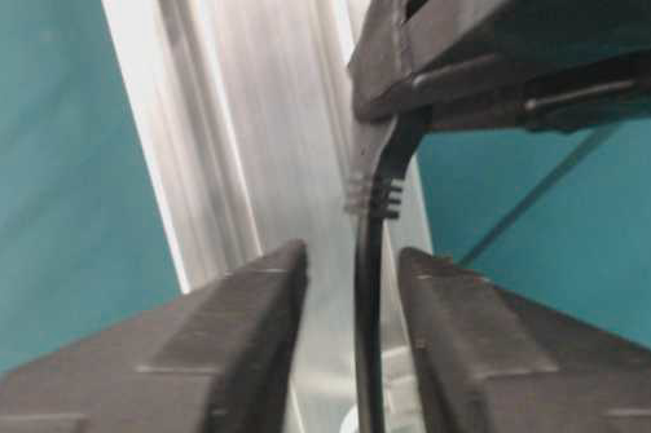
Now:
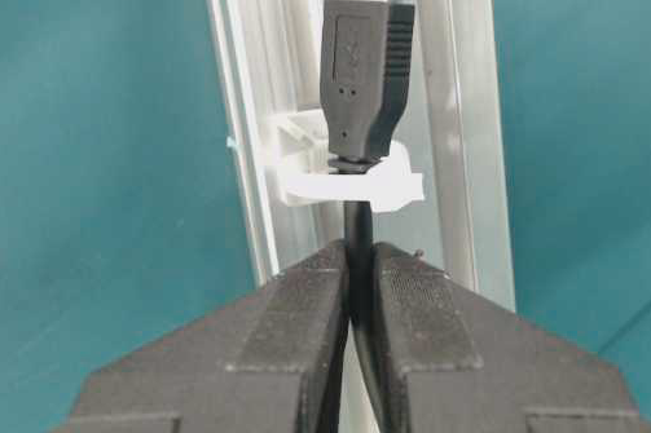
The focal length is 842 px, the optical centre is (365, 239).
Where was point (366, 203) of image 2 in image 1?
moved
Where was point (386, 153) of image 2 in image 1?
moved
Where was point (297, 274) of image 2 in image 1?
on the gripper
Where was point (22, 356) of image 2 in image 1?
out of view
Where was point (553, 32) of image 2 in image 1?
out of view
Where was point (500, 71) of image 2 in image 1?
out of view
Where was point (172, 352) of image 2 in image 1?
on the gripper
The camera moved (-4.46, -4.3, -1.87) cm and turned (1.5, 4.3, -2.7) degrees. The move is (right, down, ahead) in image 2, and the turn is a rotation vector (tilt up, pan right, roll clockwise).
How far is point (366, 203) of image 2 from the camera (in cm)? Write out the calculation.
In image 1: it moved, so can't triangulate
Depth by eye ≈ 13.8 cm
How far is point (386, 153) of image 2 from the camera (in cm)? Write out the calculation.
In image 1: it moved, so can't triangulate
Depth by eye ≈ 13.6 cm
